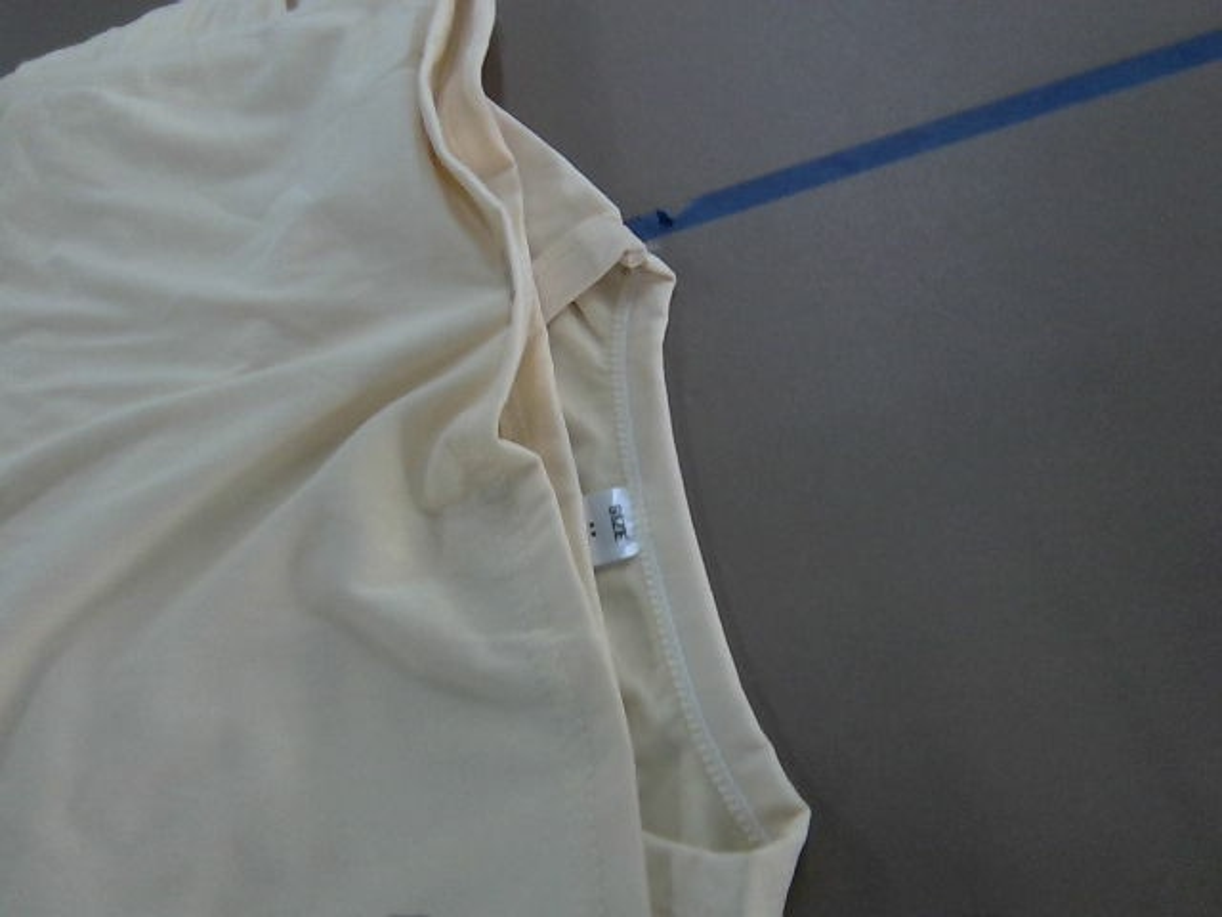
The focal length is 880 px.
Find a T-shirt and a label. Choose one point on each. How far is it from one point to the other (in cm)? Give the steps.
T-shirt: at (363, 640), depth: about 23.5 cm
Label: at (608, 507), depth: about 24.2 cm
Gap in the image plane: about 7.4 cm
Depth gap = 24.2 - 23.5 = 0.7 cm
Total distance = sqrt(gap in the image plane^2 + depth gap^2) = sqrt(7.4^2 + 0.7^2) = 7.4 cm
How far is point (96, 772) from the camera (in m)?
0.233
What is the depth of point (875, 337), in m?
0.246
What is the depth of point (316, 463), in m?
0.253
